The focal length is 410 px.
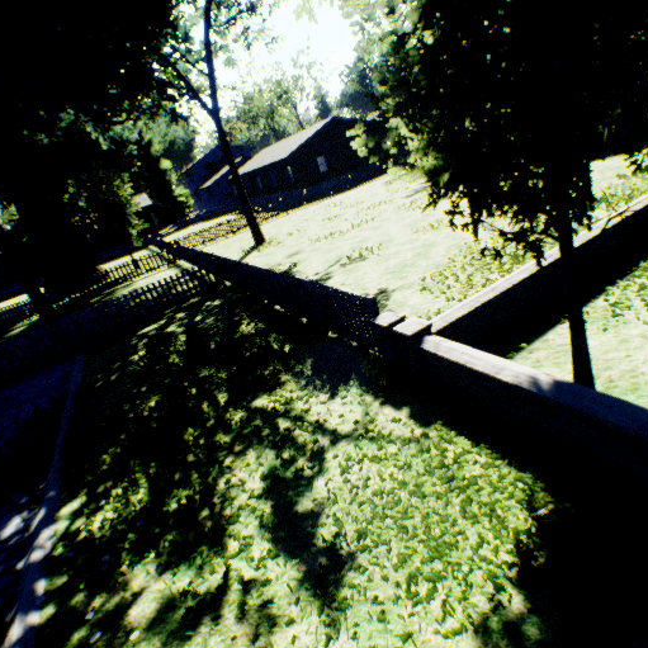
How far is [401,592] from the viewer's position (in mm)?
3825

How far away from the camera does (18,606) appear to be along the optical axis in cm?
505

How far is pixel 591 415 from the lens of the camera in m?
3.94

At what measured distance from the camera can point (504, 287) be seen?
6955 millimetres

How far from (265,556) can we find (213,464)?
2.14 m

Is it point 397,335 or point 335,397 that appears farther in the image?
point 335,397

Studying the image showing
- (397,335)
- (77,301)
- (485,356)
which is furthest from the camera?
(77,301)

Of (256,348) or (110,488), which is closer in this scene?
(110,488)

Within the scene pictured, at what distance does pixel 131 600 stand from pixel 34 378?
38.1ft

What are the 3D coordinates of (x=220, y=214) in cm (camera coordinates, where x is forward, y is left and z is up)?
(5853, 1515, 1597)

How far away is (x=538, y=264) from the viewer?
4207 mm

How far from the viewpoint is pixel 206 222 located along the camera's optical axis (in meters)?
55.9

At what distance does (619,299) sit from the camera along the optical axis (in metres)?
6.89

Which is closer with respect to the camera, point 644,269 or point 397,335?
point 397,335

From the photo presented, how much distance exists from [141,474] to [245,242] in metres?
21.6

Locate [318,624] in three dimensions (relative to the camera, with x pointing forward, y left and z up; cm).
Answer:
(381, 5, -271)

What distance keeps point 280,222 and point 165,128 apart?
47.9m

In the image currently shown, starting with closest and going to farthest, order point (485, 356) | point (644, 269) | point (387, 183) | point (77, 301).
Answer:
point (485, 356)
point (644, 269)
point (77, 301)
point (387, 183)

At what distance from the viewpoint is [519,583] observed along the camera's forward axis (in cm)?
352

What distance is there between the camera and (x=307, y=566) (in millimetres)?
4364

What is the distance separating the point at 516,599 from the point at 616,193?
497 inches

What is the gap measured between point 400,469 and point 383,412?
1.20 meters

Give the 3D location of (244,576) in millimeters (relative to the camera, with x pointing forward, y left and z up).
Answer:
(4482, 853, -2683)
